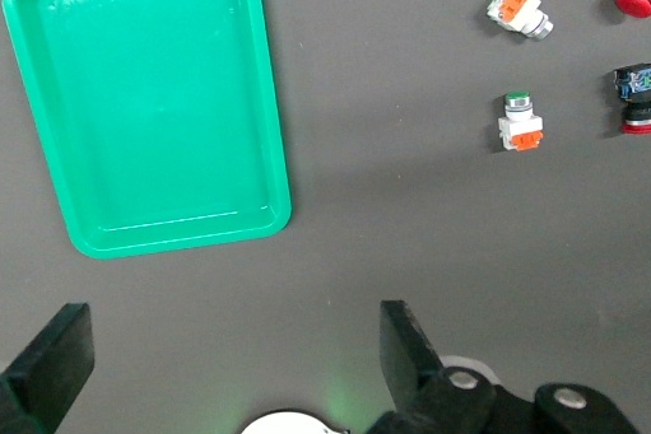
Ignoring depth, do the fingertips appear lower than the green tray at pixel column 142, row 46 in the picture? Yes.
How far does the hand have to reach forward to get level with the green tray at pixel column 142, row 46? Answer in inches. Along where the gripper points, the separation between its tips and the green tray at pixel column 142, row 46 is 15.5 in.
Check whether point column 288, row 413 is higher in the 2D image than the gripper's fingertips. No.
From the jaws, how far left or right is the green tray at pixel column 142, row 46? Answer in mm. The side-to-side move that centers the gripper on the green tray at pixel column 142, row 46 is 130 mm to the left.
